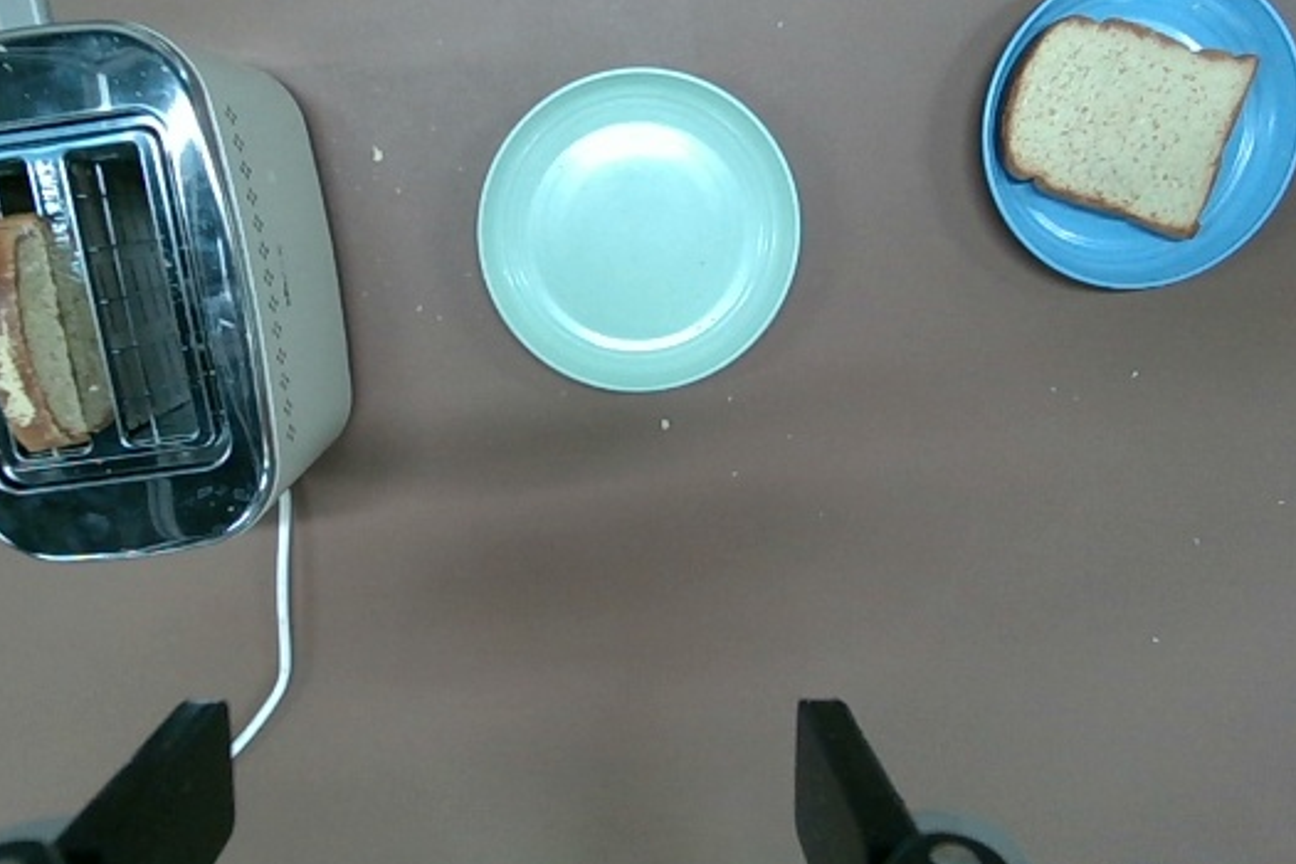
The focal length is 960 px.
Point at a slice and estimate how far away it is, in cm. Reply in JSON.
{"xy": [1121, 114], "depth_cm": 57.9}
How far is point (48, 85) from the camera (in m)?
0.420
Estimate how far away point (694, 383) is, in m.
0.633
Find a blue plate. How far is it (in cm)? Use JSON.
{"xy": [1198, 3], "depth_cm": 58.2}
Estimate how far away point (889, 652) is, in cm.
66.7
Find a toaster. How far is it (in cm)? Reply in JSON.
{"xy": [161, 156], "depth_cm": 42.6}
